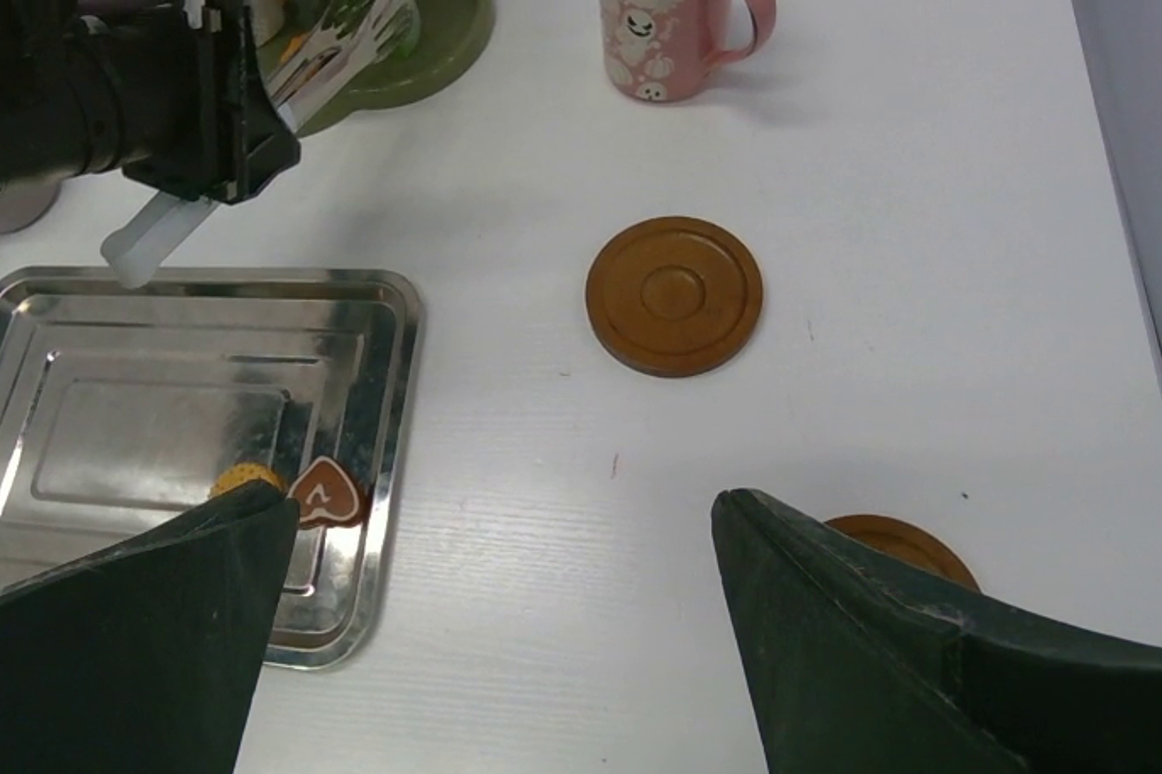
**Question:** Planning a pinch grasp on the brown coaster @ (x=675, y=280): how wide is it?
1. 5 centimetres 2. 11 centimetres
**Answer:** 2. 11 centimetres

**Question:** What depth would a depth sensor at the camera report for the brown coaster @ (x=675, y=280)?
1. 46 centimetres 2. 26 centimetres
**Answer:** 1. 46 centimetres

**Question:** From this vantage point, how far off is the pink mug?
1. 46 centimetres 2. 97 centimetres
**Answer:** 1. 46 centimetres

**Question:** Quick one: depth of the tray @ (x=126, y=390)?
1. 102 centimetres 2. 51 centimetres
**Answer:** 2. 51 centimetres

